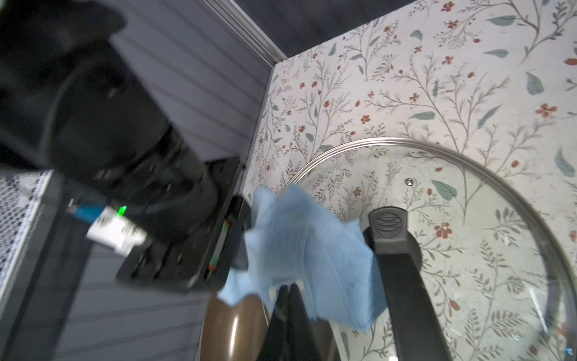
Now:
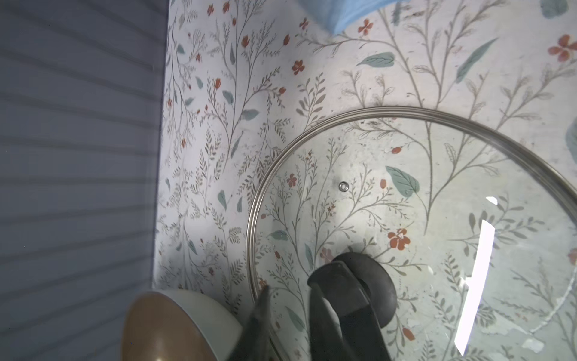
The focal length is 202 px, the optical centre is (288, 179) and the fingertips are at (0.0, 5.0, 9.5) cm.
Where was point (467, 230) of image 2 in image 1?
[495, 221]
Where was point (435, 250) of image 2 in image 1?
[472, 236]
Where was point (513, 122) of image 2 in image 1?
[519, 151]
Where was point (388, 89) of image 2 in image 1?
[431, 132]
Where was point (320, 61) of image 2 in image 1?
[382, 115]
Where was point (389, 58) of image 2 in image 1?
[431, 115]
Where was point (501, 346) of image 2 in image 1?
[532, 309]
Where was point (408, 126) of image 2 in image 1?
[446, 154]
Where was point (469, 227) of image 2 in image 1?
[496, 219]
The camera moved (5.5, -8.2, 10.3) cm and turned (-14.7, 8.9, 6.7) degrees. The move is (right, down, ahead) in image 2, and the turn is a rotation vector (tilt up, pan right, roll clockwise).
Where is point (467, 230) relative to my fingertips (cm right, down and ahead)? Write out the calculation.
Same point in image 1: (495, 221)
Lens distortion: small
Without the rotation = (495, 221) rotated by (14.7, -8.9, -6.7) degrees = (439, 147)
Disparity in y = 147 - 230 = -83 px
Pixels from centre = 147 - 179 = -32 px
Depth = (focal length * move down - pixels from centre * move ahead) / disparity = (202 * (-8.2) - (-32) * 10.3) / (-83) = (-1656.4 - (-329.6)) / (-83) = -1326.8 / (-83) = 16.0 cm
Right of the camera ≈ 14.2 cm
Down from the camera ≈ 3.7 cm
Offset = (right, down, depth) - fingertips = (14.2, 3.7, 16.0) - (0.0, 5.0, 9.5) = (14.2, -1.3, 6.5) cm
Is that point where the fingertips would close? no
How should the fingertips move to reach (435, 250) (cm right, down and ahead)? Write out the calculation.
Same point in image 1: (472, 236)
Lens distortion: small
Without the rotation = (472, 236) rotated by (14.7, -8.9, -6.7) degrees = (420, 162)
Disparity in y = 162 - 250 = -88 px
Pixels from centre = 162 - 179 = -17 px
Depth = (focal length * move down - pixels from centre * move ahead) / disparity = (202 * (-8.2) - (-17) * 10.3) / (-88) = (-1656.4 - (-175.1)) / (-88) = -1481.3 / (-88) = 16.8 cm
Right of the camera ≈ 12.2 cm
Down from the camera ≈ 5.5 cm
Offset = (right, down, depth) - fingertips = (12.2, 5.5, 16.8) - (0.0, 5.0, 9.5) = (12.2, 0.5, 7.3) cm
Is that point where the fingertips would close? no
